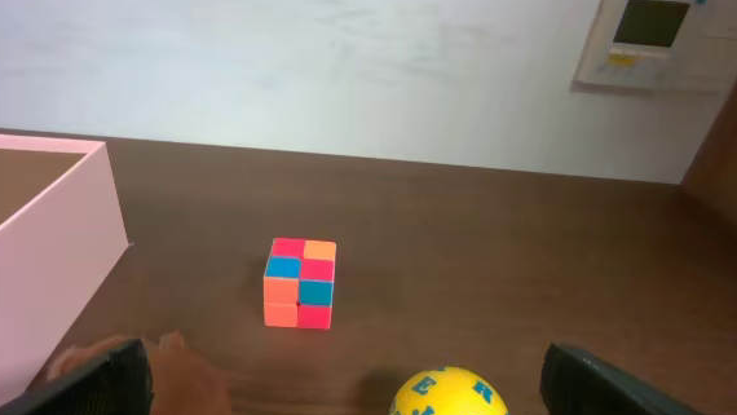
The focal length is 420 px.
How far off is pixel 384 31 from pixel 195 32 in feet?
0.80

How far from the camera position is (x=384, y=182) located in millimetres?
564

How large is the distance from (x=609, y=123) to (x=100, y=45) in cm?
71.6

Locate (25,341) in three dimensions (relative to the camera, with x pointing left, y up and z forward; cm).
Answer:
(21.0, -8.2, 24.5)

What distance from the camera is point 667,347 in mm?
360

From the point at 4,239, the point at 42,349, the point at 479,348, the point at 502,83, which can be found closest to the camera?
the point at 4,239

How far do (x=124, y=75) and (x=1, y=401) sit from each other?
454 millimetres

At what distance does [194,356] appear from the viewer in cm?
28.9

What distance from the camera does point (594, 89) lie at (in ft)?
1.95

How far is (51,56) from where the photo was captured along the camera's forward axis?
1.760ft

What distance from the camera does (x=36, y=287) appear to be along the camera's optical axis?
0.25 metres

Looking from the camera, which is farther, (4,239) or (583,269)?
(583,269)

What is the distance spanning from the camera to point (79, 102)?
1.870ft

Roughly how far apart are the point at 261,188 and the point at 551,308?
343 millimetres

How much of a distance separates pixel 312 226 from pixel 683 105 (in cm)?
56.1

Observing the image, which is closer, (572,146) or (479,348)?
(479,348)

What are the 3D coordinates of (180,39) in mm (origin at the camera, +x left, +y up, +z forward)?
(246, 220, 535)

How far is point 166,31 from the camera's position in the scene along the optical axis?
1.736ft

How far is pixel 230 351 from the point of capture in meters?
0.30

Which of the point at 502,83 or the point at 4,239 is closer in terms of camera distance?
the point at 4,239

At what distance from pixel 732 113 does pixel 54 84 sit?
0.94 meters

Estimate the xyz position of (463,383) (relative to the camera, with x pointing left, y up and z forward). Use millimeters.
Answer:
(-49, -92, 220)

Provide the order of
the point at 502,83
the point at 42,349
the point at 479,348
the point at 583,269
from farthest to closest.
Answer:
the point at 502,83, the point at 583,269, the point at 479,348, the point at 42,349
